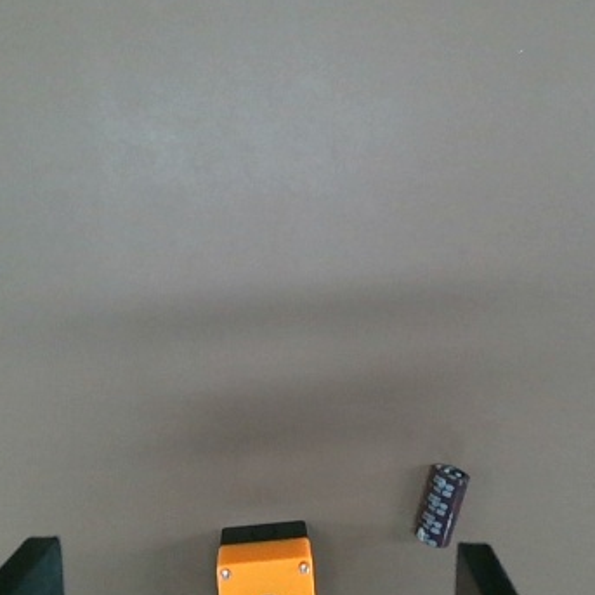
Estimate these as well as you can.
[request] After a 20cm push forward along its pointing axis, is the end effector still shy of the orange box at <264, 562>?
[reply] Yes
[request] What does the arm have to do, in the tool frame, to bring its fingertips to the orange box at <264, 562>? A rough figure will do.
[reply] 2cm left, 16cm down, 32cm forward
